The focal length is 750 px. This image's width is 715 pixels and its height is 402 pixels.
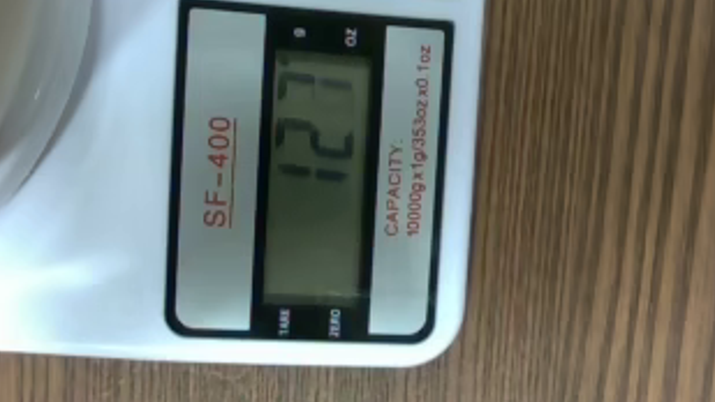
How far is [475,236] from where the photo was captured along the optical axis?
0.174 metres

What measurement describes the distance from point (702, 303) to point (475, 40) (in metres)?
0.083

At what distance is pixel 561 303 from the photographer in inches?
6.87

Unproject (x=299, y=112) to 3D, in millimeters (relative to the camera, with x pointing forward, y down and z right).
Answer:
(154, -18, -12)

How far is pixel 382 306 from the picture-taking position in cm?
15.7

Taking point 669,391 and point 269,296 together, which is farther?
point 669,391

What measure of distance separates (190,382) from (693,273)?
0.121m

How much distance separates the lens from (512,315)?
0.175 meters

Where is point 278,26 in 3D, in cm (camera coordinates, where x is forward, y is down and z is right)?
(15.3, -3.5, -1.6)

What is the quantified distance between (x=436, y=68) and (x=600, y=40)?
4.3 centimetres

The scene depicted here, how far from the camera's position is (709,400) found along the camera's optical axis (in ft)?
0.575

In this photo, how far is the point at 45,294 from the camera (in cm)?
15.3

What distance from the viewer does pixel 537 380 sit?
0.176 metres

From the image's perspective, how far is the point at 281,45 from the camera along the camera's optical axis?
0.153m

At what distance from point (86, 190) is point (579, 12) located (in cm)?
11.4

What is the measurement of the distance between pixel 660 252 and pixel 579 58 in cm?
4.9

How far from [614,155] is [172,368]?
0.375 feet

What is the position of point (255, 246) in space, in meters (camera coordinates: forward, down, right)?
(0.154, 0.009, -0.021)

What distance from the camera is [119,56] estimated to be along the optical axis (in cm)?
15.1

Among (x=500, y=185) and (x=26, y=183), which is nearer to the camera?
(x=26, y=183)

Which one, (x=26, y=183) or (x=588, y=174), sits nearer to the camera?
(x=26, y=183)
